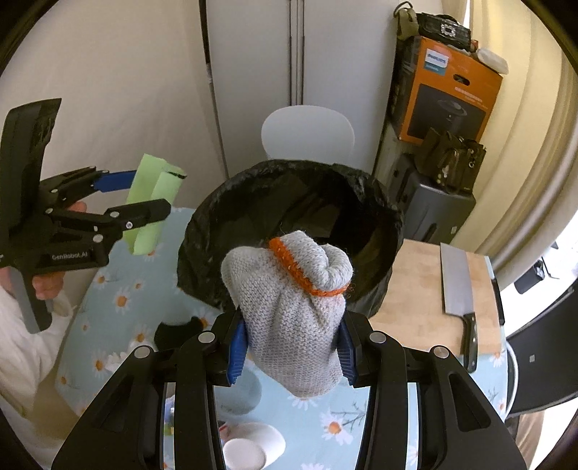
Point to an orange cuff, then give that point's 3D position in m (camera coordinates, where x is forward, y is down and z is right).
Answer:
[294,270], at (0.095, 0.013, 0.003)

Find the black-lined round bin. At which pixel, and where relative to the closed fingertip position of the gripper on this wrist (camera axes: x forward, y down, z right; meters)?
(265, 202), offset (0.233, -0.099, -0.039)

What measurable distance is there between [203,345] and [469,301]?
0.481 metres

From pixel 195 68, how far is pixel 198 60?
0.235ft

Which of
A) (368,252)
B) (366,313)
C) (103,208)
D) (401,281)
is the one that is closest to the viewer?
(366,313)

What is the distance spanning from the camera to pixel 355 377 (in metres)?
0.063

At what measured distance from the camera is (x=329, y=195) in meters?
0.341

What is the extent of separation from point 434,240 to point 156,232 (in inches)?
45.96

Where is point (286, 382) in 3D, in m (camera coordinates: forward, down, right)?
(0.096, 0.072, -0.001)

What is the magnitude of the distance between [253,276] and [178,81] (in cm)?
87.0

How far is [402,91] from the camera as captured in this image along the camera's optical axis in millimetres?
773

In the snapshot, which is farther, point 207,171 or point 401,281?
point 207,171

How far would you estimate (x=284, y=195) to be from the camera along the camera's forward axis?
1.183 ft

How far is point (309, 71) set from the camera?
91.2 centimetres

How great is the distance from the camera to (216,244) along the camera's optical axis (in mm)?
297

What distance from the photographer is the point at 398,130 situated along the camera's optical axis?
87.4cm

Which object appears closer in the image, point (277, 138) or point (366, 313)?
point (366, 313)

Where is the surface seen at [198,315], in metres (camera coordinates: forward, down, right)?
(0.356, 0.134, -0.159)

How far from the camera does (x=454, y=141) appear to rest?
0.605 m
